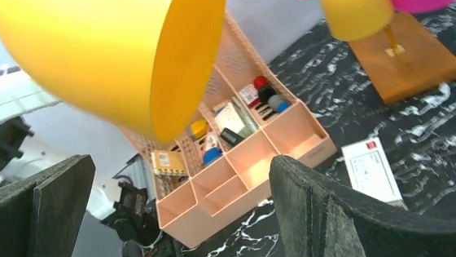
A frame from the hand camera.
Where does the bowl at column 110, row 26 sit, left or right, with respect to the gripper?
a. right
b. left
b.
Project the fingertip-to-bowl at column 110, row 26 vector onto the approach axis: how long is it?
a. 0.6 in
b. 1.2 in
a.
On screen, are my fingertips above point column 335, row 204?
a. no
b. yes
b.
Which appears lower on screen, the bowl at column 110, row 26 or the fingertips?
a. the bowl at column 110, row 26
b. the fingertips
b.
